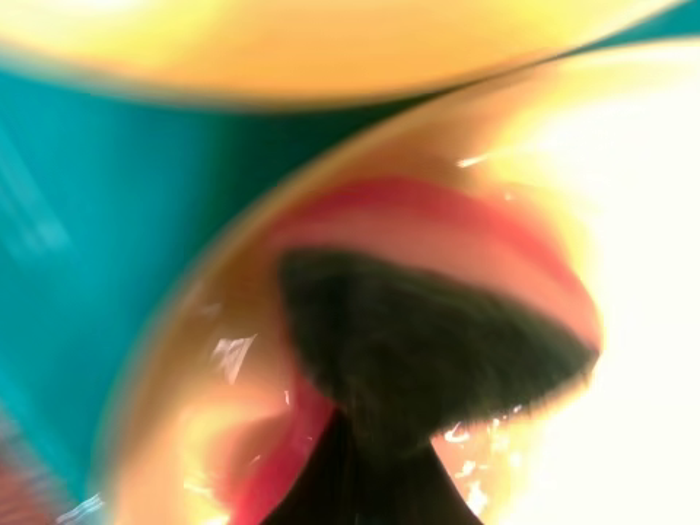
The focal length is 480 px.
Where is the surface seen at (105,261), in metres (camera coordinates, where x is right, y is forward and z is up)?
(-0.048, 0.095, 0.000)

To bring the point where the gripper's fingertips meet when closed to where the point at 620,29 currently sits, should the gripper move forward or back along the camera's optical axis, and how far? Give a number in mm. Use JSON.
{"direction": "back", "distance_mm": 18}

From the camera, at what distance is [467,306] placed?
96 mm

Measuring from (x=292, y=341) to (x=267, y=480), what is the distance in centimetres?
3.7

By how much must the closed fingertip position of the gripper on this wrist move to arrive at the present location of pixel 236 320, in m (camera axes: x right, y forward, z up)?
(-0.027, 0.004, 0.022)

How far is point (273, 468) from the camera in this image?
110mm

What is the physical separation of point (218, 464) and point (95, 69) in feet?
0.282

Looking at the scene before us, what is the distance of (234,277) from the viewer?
9.6cm

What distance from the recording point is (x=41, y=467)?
0.376ft

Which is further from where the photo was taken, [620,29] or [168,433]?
[168,433]

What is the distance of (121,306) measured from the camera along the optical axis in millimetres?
98

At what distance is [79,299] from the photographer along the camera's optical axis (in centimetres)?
9.8

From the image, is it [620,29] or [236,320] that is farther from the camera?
[236,320]

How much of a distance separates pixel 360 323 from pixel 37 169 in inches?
2.59

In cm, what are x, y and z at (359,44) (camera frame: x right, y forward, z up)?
(0.2, 7.9, 3.6)

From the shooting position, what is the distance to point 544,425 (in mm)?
108

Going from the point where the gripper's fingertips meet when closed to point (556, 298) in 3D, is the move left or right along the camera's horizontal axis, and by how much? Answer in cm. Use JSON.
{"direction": "right", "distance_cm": 3.9}

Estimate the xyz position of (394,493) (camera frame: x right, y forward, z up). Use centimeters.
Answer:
(0.6, 6.3, -3.1)

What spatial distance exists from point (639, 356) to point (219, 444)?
0.096 m

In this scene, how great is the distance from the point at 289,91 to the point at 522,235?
0.052 metres

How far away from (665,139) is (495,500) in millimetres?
92

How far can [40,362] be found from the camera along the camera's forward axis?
0.338ft

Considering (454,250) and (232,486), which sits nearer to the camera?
(454,250)

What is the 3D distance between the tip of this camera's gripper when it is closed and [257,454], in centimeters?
3.0

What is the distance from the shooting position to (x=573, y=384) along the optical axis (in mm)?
103
